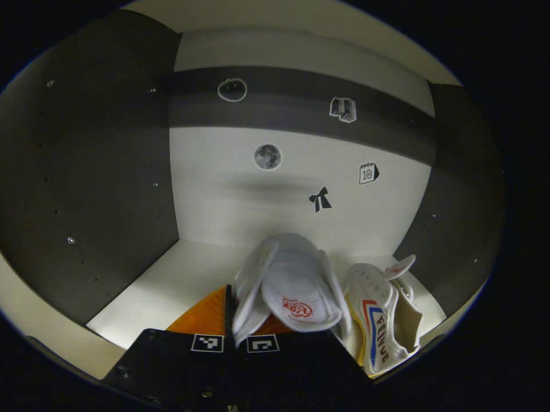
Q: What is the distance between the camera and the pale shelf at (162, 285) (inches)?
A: It's about 7.6 inches away.
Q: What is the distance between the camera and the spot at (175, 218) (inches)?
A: It's about 11.7 inches away.
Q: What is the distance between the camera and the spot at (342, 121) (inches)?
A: It's about 9.0 inches away.
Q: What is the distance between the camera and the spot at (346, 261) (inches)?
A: It's about 13.5 inches away.
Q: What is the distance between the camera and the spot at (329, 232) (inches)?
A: It's about 13.0 inches away.
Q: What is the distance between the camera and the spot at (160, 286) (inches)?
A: It's about 7.5 inches away.
